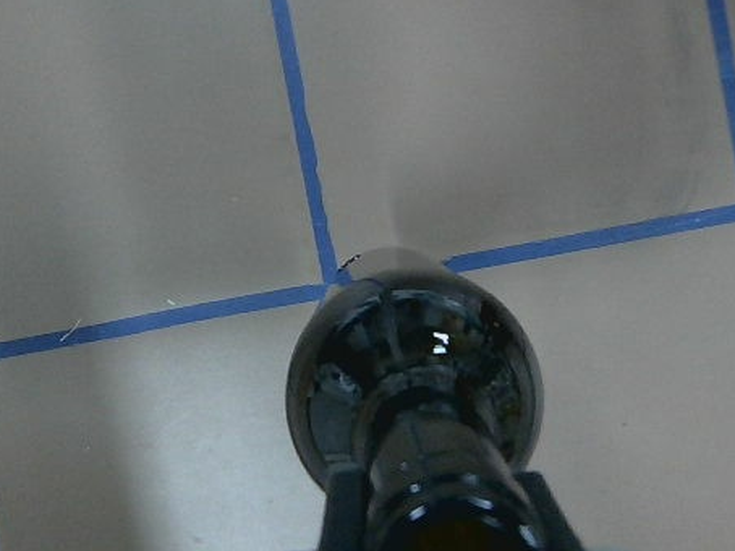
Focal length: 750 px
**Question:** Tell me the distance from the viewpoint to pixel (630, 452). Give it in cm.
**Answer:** Its depth is about 43.6 cm.

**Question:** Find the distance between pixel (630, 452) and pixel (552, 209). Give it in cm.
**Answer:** Close to 14.8 cm.

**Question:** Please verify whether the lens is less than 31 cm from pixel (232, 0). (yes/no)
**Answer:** No

